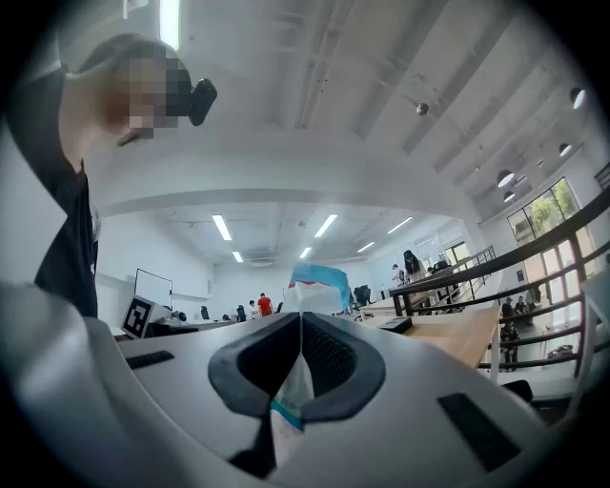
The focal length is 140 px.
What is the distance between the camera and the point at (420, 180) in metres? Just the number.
2.62
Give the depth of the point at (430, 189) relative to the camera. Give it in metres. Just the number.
2.63
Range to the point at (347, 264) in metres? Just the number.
7.43
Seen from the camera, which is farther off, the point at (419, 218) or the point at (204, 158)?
point at (419, 218)
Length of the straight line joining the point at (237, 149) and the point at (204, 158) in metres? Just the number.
0.43
